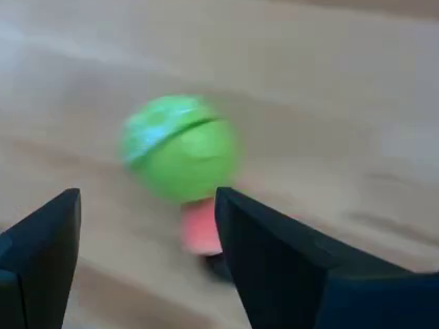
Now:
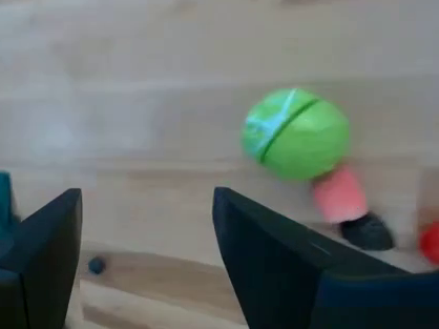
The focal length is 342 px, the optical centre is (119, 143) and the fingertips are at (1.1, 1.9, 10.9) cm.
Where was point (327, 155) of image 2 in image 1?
[206, 183]
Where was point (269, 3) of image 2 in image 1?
out of view
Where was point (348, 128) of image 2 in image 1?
[235, 159]
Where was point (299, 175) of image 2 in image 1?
[173, 197]
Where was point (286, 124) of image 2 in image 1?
[169, 139]
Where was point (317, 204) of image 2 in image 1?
[185, 231]
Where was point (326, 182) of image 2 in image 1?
[197, 210]
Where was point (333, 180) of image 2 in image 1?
[207, 209]
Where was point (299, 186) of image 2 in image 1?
[172, 208]
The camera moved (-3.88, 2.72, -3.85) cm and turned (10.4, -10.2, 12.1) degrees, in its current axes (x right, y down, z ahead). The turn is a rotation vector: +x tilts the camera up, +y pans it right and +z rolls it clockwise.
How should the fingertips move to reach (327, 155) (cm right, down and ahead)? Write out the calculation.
Match in image 1: (206, 183)
Lens distortion: small
Corrected for the turn = (206, 183) rotated by (-10.4, 10.2, -12.1) degrees = (293, 224)
Parallax in y = 224 - 155 = 69 px
Pixels from centre = 224 - 143 = 81 px
Depth = (focal length × move down - pixels from centre × move ahead) / parallax = (342 × 2.72 - 81 × (-3.85)) / 69 = (930.24 - (-311.85)) / 69 = 1242.09 / 69 = 18.0 cm
Right of the camera ≈ 11.1 cm
Down from the camera ≈ 0.6 cm
Offset = (right, down, depth) - fingertips = (11.1, 0.6, 18.0) - (1.1, 1.9, 10.9) = (10.0, -1.3, 7.1) cm
Would the fingertips close on that exact spot? no
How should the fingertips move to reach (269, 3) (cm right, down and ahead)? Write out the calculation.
Match in image 1: out of view, so can't triangulate
Depth ≈ 20.6 cm
Right of the camera ≈ 9.2 cm
Down from the camera ≈ -8.5 cm
Offset = (right, down, depth) - fingertips = (9.2, -8.5, 20.6) - (1.1, 1.9, 10.9) = (8.1, -10.4, 9.7) cm
Would the fingertips close on that exact spot? no
